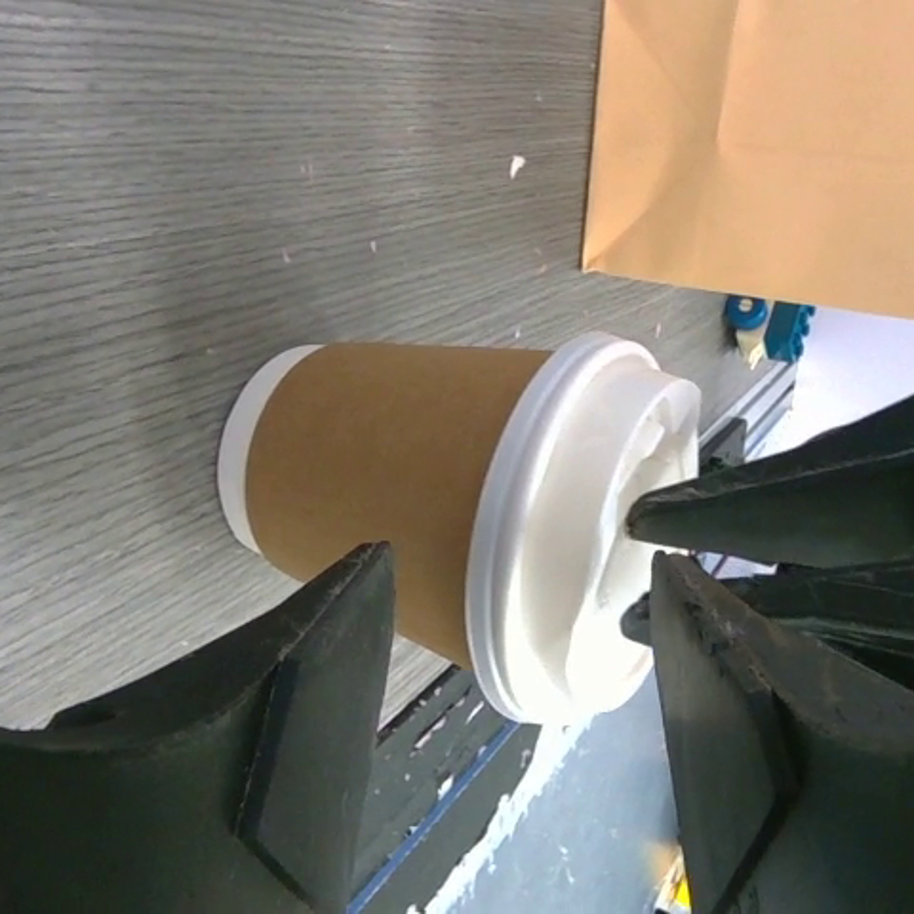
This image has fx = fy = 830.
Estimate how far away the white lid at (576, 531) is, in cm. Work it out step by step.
True span: about 8.2 cm
Opposite edges: (533, 721), (621, 341)
Apparent span = sqrt((621 - 533)^2 + (721 - 341)^2) = 390 px
Distance from the camera = focal length * true span / apparent span = 830 * 8.2 / 390 = 17.5 cm
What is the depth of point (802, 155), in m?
0.303
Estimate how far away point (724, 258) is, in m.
0.327
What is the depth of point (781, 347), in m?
0.571
